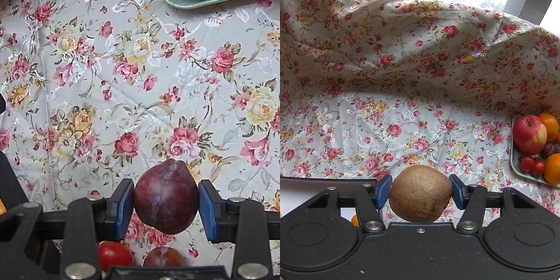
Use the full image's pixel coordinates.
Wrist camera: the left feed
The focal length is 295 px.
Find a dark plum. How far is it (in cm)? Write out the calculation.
Location: (167, 201)
Endpoints: (137, 215), (196, 184)
Apparent size = √((196 − 137)² + (215 − 184)²) = 67 px
Physical size ≈ 2.8 cm
Distance from the camera = focal length × physical size ÷ apparent size = 295 × 2.8 ÷ 67 = 12.3 cm
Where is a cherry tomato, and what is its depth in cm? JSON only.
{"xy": [114, 254], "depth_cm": 23.5}
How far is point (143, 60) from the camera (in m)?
0.265
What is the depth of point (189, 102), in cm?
25.2
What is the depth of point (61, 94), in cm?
28.2
